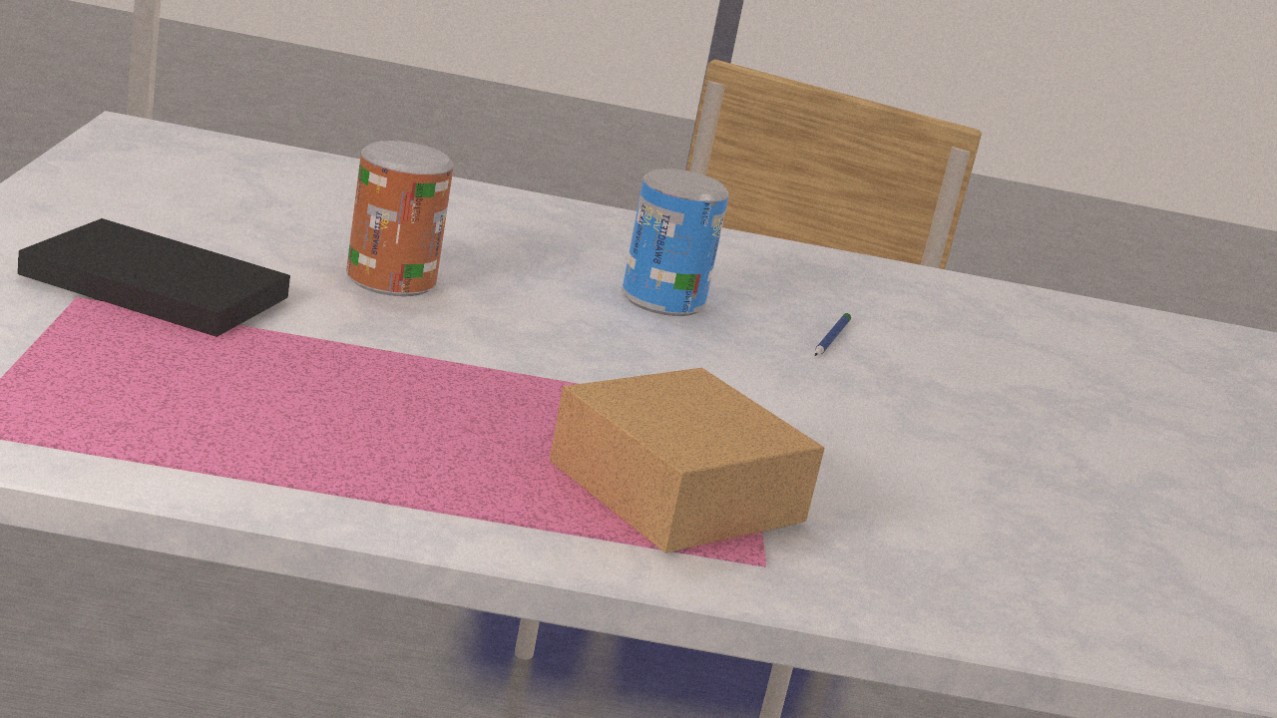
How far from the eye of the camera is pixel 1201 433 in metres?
1.38

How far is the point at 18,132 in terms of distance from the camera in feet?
13.94

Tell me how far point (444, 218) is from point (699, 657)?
1.35m

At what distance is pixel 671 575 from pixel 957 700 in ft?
5.51

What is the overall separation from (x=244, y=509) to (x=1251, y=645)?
0.63 metres

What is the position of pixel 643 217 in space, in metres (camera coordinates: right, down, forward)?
(0.005, -0.119, 1.385)

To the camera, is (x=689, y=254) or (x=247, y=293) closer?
(x=247, y=293)

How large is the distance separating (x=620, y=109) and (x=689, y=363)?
4434mm

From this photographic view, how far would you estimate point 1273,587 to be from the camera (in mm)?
1132

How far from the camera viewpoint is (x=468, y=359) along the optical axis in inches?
48.79

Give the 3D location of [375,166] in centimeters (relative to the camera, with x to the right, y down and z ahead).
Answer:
(-20.6, -15.1, 129.1)

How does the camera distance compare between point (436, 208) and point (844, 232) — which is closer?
point (436, 208)

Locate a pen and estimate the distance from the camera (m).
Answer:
(832, 334), 1.414 m

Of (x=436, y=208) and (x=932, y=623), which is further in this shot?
(x=436, y=208)

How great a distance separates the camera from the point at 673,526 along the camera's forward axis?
1007 millimetres

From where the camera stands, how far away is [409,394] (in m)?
1.16

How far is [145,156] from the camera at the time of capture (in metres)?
1.54

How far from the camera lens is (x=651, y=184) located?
137.5 centimetres
